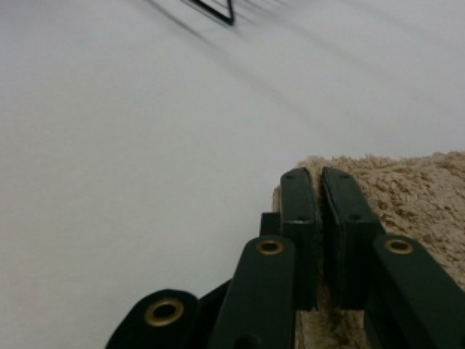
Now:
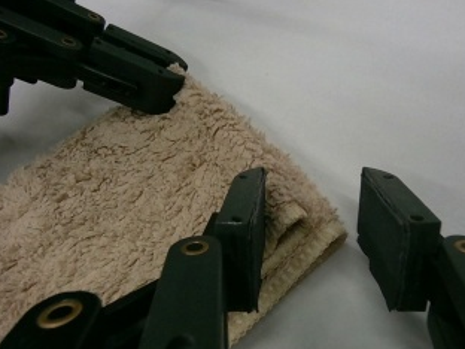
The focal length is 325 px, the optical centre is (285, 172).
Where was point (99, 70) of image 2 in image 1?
moved
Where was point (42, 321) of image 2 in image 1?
on the gripper
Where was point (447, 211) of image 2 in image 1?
hidden
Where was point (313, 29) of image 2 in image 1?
[286, 102]
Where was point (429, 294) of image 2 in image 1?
on the gripper
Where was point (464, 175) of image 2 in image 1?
hidden
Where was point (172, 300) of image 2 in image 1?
on the gripper
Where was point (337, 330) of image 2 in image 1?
out of view
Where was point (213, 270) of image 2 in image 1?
on the gripper
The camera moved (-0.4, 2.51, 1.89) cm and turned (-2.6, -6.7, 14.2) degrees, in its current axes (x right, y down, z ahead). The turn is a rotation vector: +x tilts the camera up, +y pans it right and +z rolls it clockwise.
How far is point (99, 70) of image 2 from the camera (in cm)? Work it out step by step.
Same point in image 1: it moved, so can't triangulate
Depth by eye ≈ 14.0 cm
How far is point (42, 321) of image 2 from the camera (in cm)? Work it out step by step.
Same point in image 1: it moves with the camera, so can't triangulate
Depth by eye ≈ 5.2 cm
